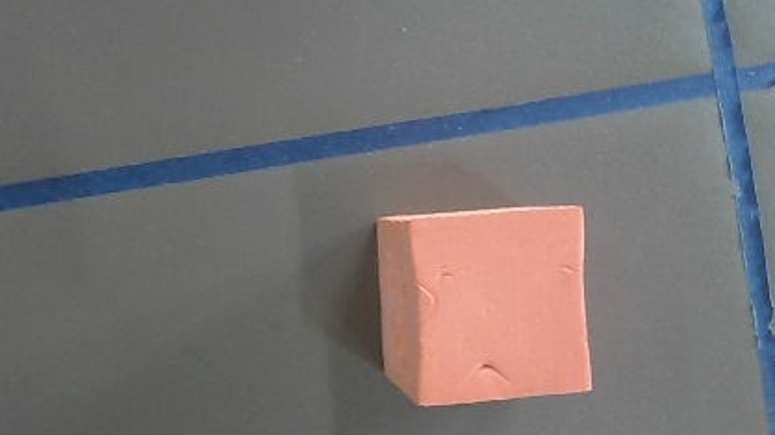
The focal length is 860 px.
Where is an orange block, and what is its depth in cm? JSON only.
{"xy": [481, 287], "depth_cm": 27.3}
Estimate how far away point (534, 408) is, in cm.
32.8
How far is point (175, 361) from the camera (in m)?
0.31
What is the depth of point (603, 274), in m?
0.33
